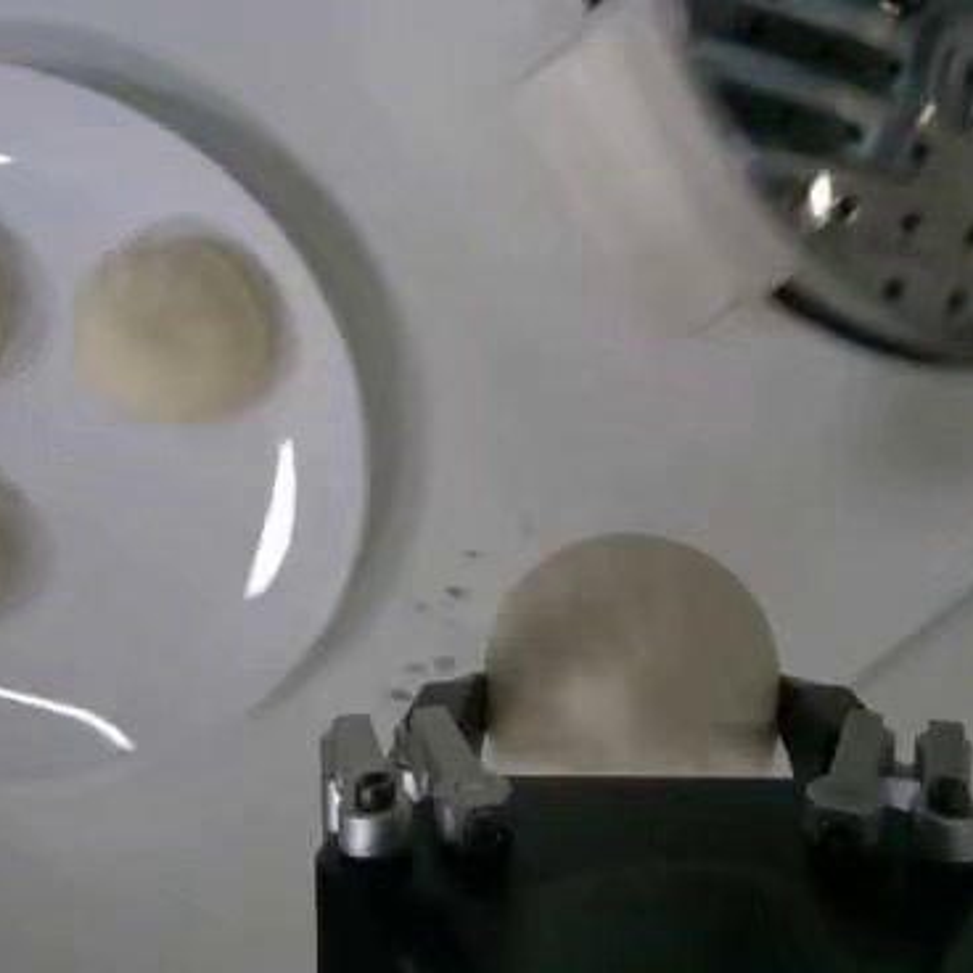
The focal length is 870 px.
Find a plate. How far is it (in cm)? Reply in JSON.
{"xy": [196, 522], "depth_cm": 41.5}
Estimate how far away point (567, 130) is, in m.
0.22
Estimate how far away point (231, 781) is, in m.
0.45
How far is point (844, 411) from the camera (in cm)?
46.0
